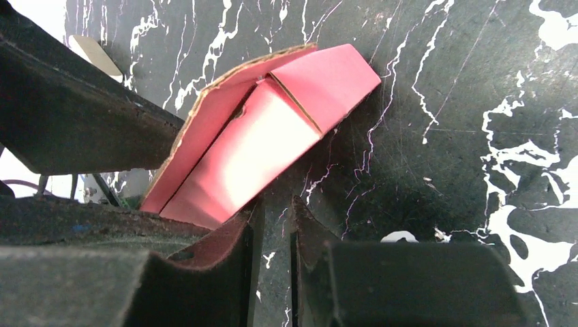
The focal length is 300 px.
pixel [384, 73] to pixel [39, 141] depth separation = 4 cm.
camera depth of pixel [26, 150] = 11 cm.
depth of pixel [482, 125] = 12 cm.
